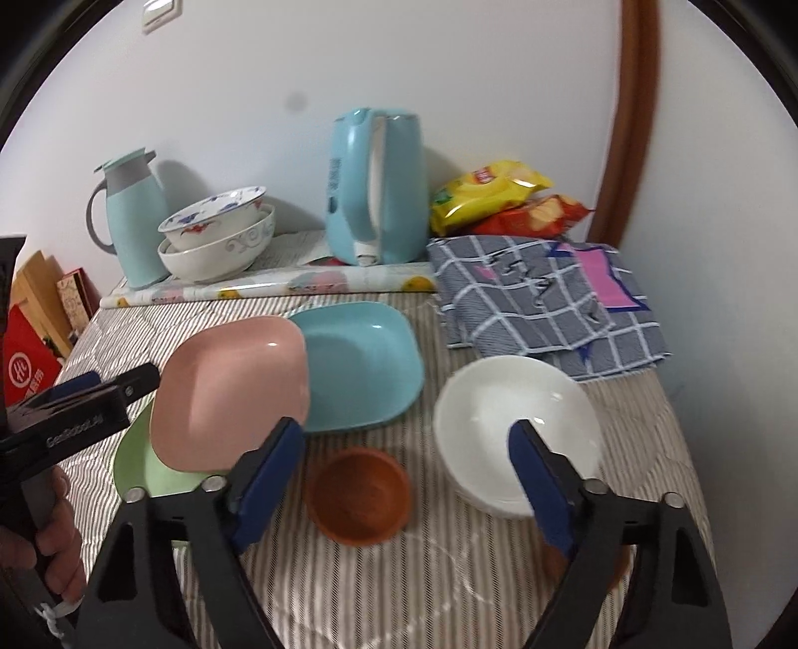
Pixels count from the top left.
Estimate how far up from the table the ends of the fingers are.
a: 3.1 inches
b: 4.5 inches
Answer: b
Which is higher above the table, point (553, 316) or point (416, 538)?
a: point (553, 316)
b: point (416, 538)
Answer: a
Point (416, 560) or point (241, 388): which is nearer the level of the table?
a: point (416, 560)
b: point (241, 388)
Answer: a
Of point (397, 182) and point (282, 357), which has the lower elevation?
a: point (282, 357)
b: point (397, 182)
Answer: a
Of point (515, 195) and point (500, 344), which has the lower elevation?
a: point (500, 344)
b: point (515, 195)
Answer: a
